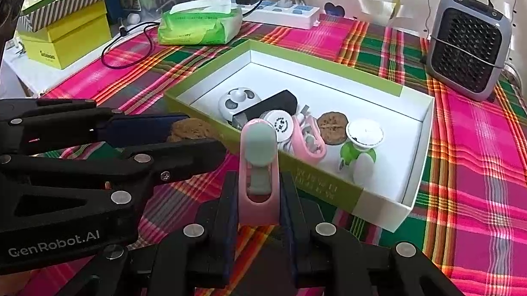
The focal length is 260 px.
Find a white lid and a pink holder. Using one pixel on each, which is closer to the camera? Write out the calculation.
White lid: at (365, 133), depth ≈ 19.8 cm
Pink holder: at (265, 211), depth ≈ 10.5 cm
Compare the depths: 10.5 < 19.8
Closer to the camera: pink holder
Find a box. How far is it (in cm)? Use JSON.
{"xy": [324, 86], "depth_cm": 30.7}
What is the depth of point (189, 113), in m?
0.240
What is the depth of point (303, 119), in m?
0.237
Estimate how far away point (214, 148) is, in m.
0.130
